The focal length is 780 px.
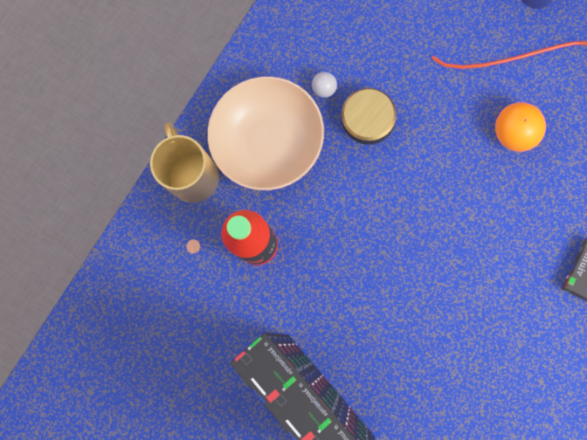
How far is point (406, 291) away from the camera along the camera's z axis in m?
1.194

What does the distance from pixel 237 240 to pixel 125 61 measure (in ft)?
3.581

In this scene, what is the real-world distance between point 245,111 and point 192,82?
0.770m

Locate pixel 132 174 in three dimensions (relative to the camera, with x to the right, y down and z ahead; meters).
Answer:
(-0.400, -0.114, 1.953)

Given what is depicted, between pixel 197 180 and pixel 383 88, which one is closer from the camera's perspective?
pixel 197 180

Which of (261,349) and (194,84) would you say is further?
(194,84)

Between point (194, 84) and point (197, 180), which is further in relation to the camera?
point (194, 84)

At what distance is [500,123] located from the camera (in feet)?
3.833

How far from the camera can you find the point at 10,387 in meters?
1.224

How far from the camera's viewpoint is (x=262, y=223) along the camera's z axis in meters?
1.087

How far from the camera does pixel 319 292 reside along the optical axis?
3.953ft

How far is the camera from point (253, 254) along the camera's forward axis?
1.091 metres

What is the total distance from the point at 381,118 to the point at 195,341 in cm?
45.0

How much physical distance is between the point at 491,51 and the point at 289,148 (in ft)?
1.180

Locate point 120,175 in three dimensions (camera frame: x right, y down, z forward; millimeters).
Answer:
(-429, -110, 1955)

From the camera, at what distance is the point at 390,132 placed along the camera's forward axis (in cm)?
122.1

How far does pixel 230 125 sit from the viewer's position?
1.242 meters

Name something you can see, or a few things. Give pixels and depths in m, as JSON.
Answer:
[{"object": "can", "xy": [369, 116], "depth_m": 1.205}, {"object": "ball", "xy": [324, 85], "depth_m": 1.215}]
